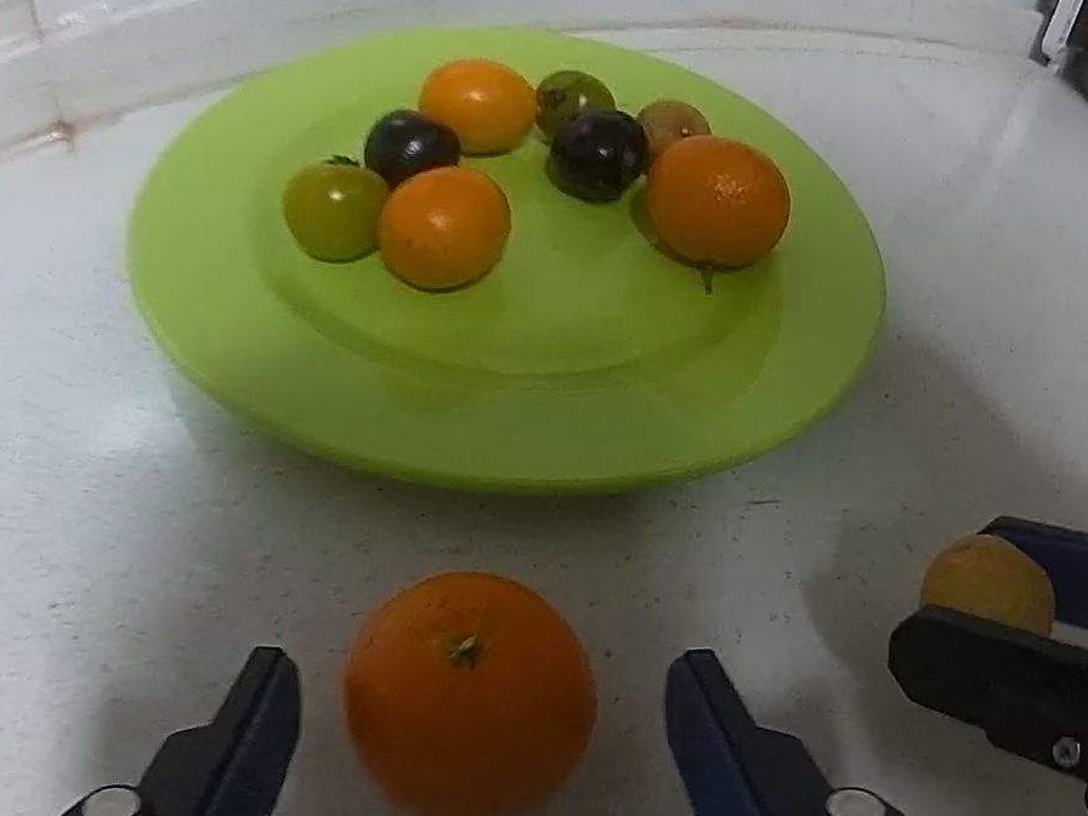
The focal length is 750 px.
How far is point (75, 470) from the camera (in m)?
0.160
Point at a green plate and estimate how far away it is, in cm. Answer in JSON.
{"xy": [516, 425], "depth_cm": 15.5}
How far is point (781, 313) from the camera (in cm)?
18.4
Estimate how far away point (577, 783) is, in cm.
12.7
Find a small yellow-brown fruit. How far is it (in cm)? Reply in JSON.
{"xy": [984, 577], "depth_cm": 10.5}
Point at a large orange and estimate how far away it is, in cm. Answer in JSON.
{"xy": [470, 695], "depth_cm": 10.3}
